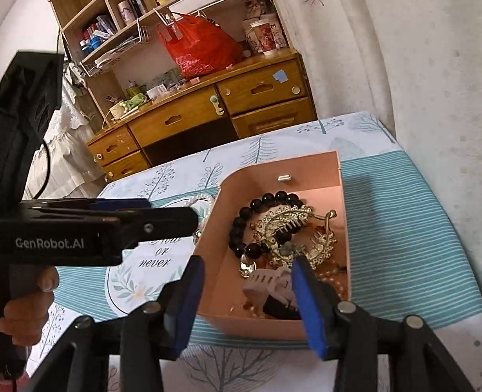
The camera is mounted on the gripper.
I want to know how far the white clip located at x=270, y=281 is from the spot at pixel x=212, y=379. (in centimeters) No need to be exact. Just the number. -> 10
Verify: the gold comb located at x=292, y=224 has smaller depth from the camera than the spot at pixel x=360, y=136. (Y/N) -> Y
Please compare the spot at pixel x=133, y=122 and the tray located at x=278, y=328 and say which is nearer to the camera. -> tray located at x=278, y=328
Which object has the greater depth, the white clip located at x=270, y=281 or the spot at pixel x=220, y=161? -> spot at pixel x=220, y=161
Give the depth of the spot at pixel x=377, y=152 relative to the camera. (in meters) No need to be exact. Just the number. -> 0.29
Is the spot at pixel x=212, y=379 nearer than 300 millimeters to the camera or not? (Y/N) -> Y
